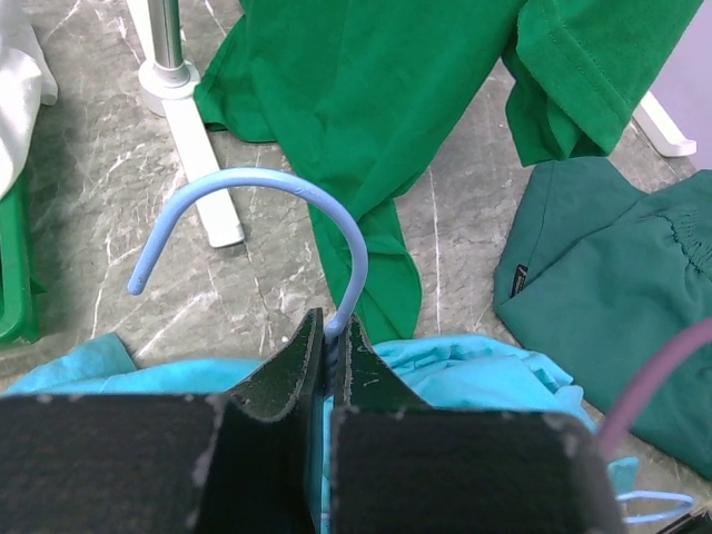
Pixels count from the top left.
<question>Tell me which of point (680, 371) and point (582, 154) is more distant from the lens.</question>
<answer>point (680, 371)</answer>
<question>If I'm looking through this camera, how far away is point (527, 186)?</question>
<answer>49.3 cm</answer>
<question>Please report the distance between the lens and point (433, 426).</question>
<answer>3.2 cm</answer>
